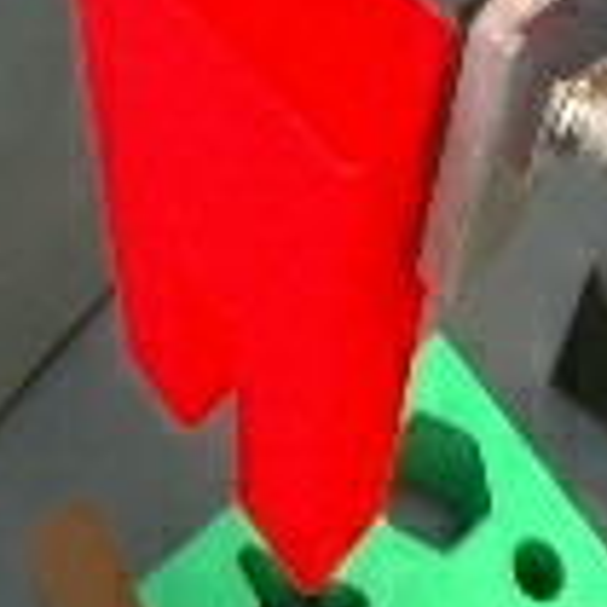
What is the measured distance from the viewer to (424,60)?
119 millimetres

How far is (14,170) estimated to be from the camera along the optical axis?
0.464 metres

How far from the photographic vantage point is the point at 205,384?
200 millimetres

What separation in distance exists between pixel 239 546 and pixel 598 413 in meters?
0.207

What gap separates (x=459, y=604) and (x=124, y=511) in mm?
167

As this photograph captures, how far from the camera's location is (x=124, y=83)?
0.148 meters

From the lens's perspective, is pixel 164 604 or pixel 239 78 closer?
pixel 239 78

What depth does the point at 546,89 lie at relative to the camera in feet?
0.359

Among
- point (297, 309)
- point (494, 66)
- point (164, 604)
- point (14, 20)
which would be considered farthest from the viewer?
point (14, 20)

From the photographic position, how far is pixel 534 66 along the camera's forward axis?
0.108m

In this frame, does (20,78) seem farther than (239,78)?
Yes

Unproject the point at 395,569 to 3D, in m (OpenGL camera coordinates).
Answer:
(0.038, -0.084, -0.390)

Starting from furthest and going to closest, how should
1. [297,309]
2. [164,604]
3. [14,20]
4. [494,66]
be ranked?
1. [14,20]
2. [164,604]
3. [297,309]
4. [494,66]

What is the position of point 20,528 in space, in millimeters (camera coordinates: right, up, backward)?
(-140, -83, -440)

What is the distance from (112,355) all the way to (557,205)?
0.272 metres

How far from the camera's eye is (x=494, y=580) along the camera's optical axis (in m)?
0.390

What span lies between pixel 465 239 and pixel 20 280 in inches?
15.11

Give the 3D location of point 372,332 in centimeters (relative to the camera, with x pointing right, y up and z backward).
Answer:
(1.0, -0.3, -14.0)

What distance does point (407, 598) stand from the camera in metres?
0.385

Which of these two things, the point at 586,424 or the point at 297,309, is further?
the point at 586,424

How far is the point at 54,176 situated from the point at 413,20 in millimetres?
386

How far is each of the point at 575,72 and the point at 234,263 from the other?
0.060 metres

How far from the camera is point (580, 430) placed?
48.5 centimetres
